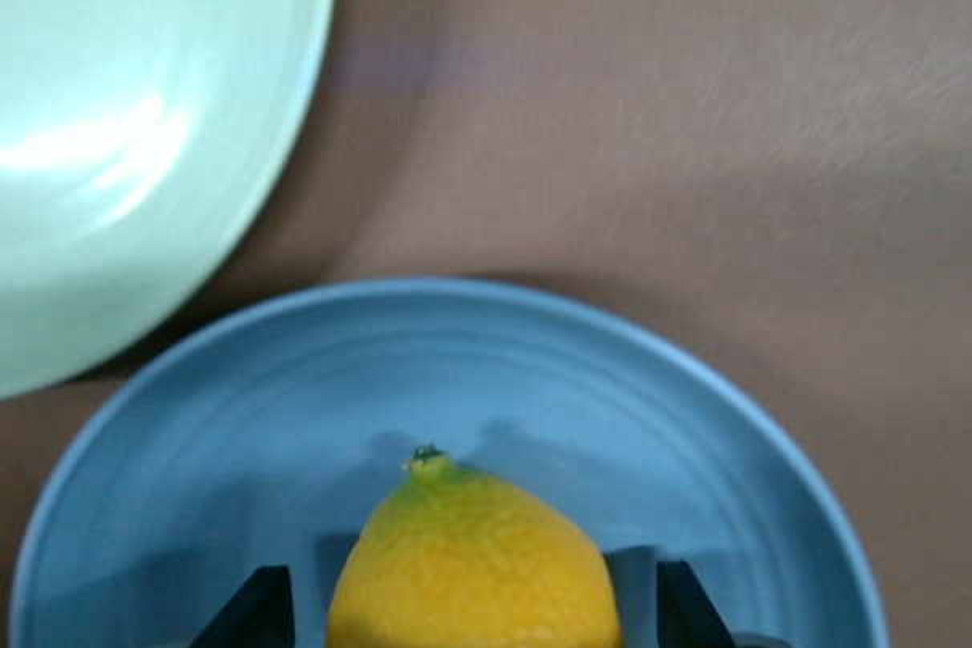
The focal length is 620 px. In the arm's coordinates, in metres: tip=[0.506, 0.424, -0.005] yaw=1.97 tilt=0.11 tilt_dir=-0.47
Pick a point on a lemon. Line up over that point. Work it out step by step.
Lemon: at (472, 616)
Going straight down, the gripper lands at: (476, 571)
Gap right in the image ~ 0.008 m
Gap up in the image ~ 0.025 m, ignoring height (the point only appears below the landing spot because of the viewpoint)
Image right, in the arm's axes = (cos(yaw), sin(yaw)) = (cos(1.97), sin(1.97)) = (-0.389, 0.921)
Image up, in the arm's axes = (-sin(yaw), cos(yaw)) = (-0.921, -0.389)
Move = gap right * image right + gap up * image up = 0.008 * (-0.389, 0.921) + 0.025 * (-0.921, -0.389) = (-0.026, -0.002) m
New position = tip + move = (0.506, 0.424) + (-0.026, -0.002) = (0.480, 0.422) m
Length of the move = sqrt((-0.026)**2 + (-0.002)**2) = 0.026 m
Lined up before moving (within 0.02 m)? 0.026 >= 0.02, so no
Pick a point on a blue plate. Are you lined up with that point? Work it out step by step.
Blue plate: at (247, 454)
Going straight down, the gripper lands at: (476, 571)
Gap right in the image ~ -0.052 m
Gap up in the image ~ 0.037 m
Image right, in the arm's axes = (cos(yaw), sin(yaw)) = (cos(1.97), sin(1.97)) = (-0.389, 0.921)
Image up, in the arm's axes = (-sin(yaw), cos(yaw)) = (-0.921, -0.389)
Move = gap right * image right + gap up * image up = -0.052 * (-0.389, 0.921) + 0.037 * (-0.921, -0.389) = (-0.014, -0.062) m
New position = tip + move = (0.506, 0.424) + (-0.014, -0.062) = (0.492, 0.362) m
Length of the move = sqrt((-0.014)**2 + (-0.062)**2) = 0.064 m
Lined up (within 0.02 m)? 0.064 >= 0.02, so no
